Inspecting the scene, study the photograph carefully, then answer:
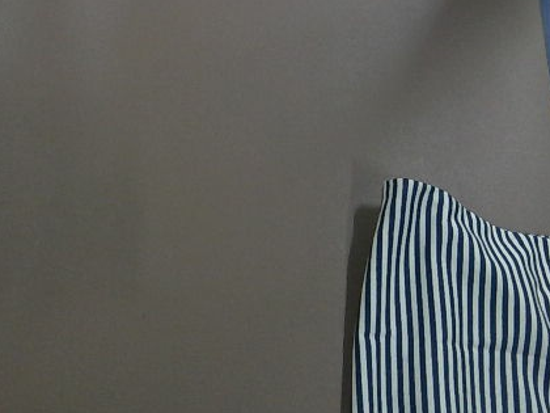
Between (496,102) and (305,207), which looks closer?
(305,207)

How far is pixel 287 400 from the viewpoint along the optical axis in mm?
326

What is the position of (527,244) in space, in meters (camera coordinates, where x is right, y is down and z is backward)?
(0.154, 0.023, -0.383)

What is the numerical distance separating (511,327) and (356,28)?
21.4 centimetres

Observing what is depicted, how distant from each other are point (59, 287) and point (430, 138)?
0.800 feet

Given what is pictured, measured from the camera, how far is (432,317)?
13.85 inches

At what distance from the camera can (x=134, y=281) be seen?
333 millimetres

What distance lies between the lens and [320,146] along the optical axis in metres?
0.382

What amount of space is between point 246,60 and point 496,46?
18.0cm

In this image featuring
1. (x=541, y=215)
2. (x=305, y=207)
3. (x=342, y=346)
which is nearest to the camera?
(x=342, y=346)

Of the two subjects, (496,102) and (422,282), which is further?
(496,102)

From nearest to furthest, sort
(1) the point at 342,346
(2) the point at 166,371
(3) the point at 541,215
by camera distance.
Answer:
(2) the point at 166,371
(1) the point at 342,346
(3) the point at 541,215

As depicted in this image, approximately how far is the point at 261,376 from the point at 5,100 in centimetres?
21.8

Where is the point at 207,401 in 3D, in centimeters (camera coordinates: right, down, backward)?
(-3.5, 10.0, -31.9)

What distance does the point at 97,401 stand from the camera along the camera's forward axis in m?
0.310

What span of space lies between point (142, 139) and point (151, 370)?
133 mm

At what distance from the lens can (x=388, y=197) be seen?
14.56 inches

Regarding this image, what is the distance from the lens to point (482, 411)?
1.123 ft

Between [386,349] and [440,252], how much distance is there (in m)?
0.065

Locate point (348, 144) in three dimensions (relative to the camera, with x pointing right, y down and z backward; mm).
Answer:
(47, -39, -386)

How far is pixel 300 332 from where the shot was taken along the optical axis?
34.0 cm

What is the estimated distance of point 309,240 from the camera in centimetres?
35.9

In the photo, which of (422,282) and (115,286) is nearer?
(115,286)
